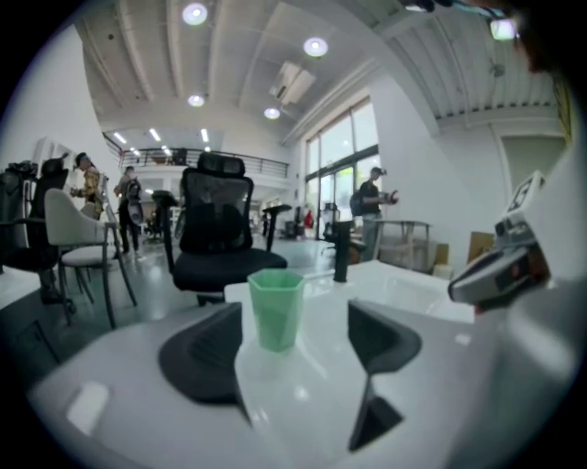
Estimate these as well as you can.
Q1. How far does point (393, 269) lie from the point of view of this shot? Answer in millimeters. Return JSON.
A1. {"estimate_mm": 469}

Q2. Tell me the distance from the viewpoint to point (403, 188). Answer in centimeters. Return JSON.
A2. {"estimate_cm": 219.1}

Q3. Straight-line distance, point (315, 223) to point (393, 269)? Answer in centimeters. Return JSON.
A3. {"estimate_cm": 469.0}

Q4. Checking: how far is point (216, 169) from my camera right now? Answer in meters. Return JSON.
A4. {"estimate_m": 0.856}

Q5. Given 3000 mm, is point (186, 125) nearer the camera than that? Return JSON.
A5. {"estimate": false}

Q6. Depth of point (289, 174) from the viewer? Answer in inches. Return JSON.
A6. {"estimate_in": 247.8}

